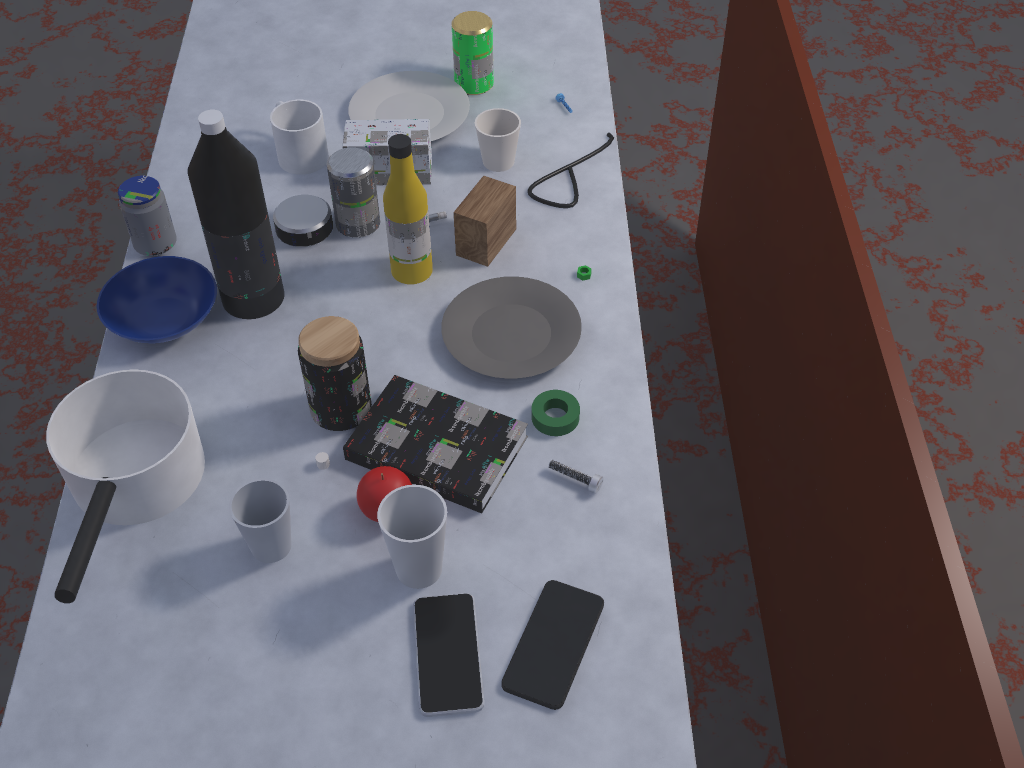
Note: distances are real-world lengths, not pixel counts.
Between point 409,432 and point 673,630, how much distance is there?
41.0 cm

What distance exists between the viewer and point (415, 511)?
1.401 meters

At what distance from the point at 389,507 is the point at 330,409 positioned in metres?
0.210

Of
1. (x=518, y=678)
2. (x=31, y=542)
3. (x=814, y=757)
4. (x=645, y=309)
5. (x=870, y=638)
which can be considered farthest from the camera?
(x=645, y=309)

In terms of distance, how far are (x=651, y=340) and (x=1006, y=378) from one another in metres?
0.759

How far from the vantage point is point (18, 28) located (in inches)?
138.32

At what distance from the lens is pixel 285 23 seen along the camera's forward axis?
217.8 centimetres

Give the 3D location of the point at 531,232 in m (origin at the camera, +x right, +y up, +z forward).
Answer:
(0.029, 0.225, 1.815)

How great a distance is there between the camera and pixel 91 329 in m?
2.735

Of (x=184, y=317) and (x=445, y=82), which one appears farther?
(x=445, y=82)

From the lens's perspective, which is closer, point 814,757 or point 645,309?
point 814,757

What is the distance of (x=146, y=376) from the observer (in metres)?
1.520

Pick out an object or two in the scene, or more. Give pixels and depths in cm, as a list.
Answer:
- jar (334, 373): 148.1 cm

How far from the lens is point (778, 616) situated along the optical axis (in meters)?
2.102

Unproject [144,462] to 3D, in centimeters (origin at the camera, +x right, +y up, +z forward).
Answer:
(-46.1, -9.9, 153.7)

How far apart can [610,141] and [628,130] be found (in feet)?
4.198

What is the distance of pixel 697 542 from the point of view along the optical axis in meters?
2.354

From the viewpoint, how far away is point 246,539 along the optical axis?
1406 mm
